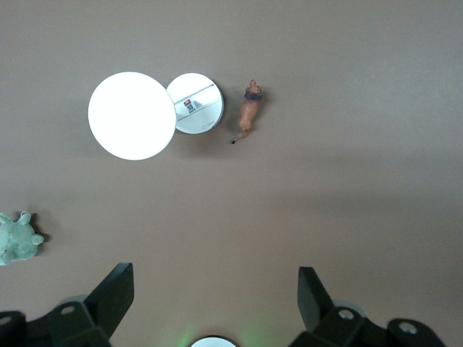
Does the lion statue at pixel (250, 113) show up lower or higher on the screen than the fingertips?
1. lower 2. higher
2. higher
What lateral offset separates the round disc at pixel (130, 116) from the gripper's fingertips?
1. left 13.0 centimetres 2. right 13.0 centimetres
1. left 13.0 centimetres
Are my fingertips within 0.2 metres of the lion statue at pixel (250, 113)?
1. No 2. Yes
1. No
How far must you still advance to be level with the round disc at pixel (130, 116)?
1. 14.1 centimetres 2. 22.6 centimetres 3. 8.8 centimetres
2. 22.6 centimetres
